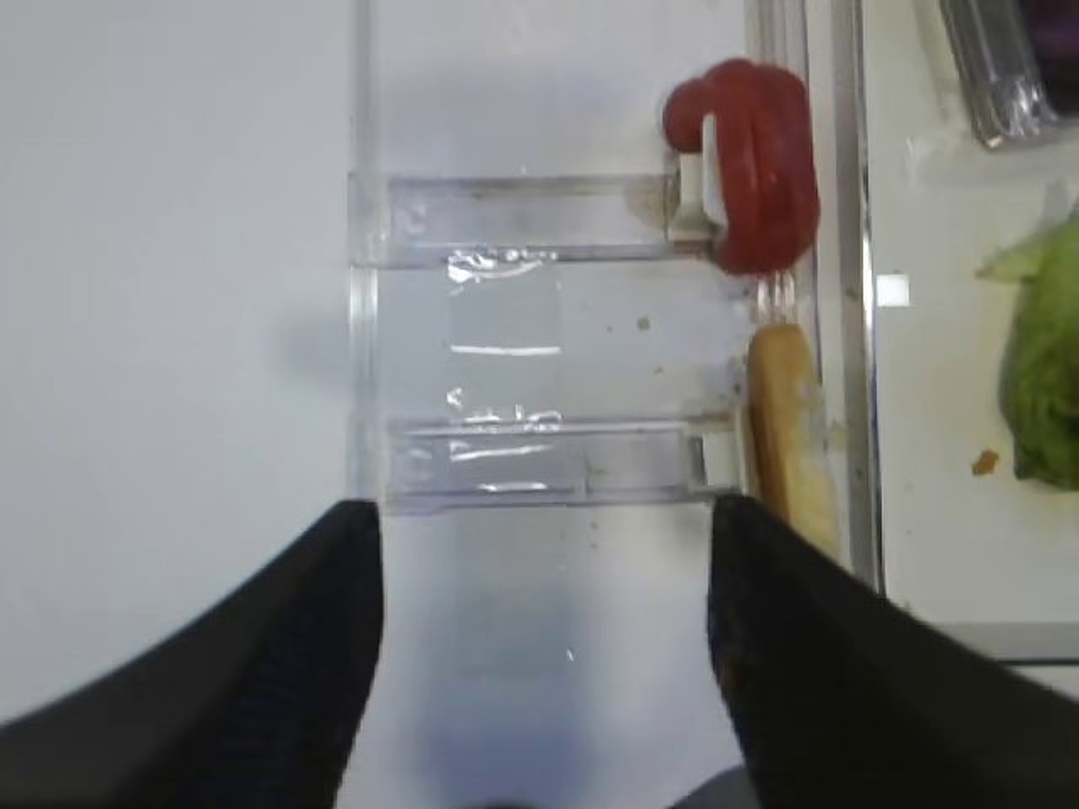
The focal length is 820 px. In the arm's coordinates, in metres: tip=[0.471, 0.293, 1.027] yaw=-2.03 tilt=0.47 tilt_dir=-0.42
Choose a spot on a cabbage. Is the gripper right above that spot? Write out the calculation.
Cabbage: at (1039, 383)
Spot straight below the gripper: (550, 485)
Error right in the image ≈ 0.182 m
Error up in the image ≈ 0.039 m
Image right, in the arm's axes = (cos(yaw), sin(yaw)) = (cos(-2.03), sin(-2.03)) = (-0.443, -0.896)
Image up, in the arm's axes = (-sin(yaw), cos(yaw)) = (0.896, -0.443)
Move = error right * image right + error up * image up = 0.182 * (-0.443, -0.896) + 0.039 * (0.896, -0.443) = (-0.046, -0.180) m
Goal = tip + move = (0.471, 0.293) + (-0.046, -0.180) = (0.425, 0.113) m
Distance to move = sqrt((-0.046)^2 + (-0.180)^2) = 0.186 m
Lined up (within 0.02 m)? 0.186 >= 0.02, so no
